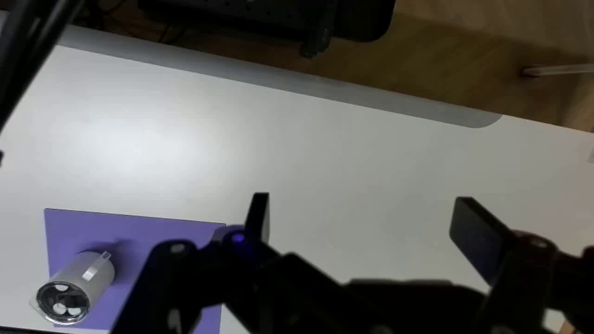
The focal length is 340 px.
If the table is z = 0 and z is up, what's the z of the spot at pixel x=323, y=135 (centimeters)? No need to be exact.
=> 0 cm
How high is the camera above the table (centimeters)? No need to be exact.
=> 59 cm
